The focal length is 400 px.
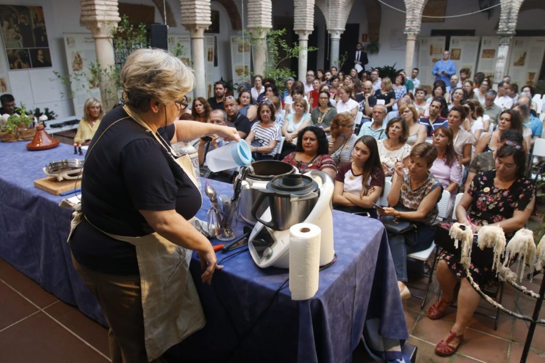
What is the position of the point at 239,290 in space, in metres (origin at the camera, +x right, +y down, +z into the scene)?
(-0.15, 0.49, 1.82)

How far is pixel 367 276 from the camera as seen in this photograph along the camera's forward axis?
2113 millimetres

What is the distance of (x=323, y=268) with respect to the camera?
1813 millimetres

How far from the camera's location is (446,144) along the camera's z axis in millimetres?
4227

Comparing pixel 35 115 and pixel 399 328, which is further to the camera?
pixel 35 115

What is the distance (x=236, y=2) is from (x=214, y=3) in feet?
2.41

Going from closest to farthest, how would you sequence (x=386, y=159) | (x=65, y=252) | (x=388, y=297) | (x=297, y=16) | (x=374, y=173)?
(x=388, y=297)
(x=65, y=252)
(x=374, y=173)
(x=386, y=159)
(x=297, y=16)

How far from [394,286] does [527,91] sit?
778 cm

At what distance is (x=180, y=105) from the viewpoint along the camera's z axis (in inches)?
64.2

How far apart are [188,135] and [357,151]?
168 centimetres

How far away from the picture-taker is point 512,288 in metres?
3.37

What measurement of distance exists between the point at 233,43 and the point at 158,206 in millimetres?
12378

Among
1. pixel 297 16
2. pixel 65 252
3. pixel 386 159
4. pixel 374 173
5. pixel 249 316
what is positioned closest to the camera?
pixel 249 316

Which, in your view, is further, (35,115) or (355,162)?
(35,115)

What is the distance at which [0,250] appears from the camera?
3.41 metres

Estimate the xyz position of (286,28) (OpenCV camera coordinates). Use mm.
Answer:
(605, -6571, 17188)

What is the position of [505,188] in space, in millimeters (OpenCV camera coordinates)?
(1783, 57, 3070)

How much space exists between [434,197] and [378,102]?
4980mm

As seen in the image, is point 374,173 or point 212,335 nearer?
point 212,335

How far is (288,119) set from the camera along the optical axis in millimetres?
6508

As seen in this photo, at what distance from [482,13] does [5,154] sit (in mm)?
16730

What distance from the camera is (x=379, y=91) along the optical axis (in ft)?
29.3

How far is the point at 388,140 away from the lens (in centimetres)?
462
